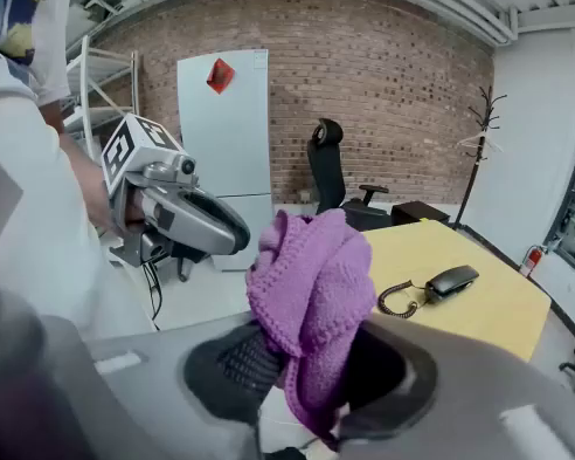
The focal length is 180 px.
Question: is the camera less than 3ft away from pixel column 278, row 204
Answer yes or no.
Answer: No.

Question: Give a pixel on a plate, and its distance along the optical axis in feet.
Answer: No plate in this image.

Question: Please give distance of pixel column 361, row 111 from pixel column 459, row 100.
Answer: 4.1ft.

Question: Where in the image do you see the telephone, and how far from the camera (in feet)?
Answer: column 450, row 279, 1.0ft

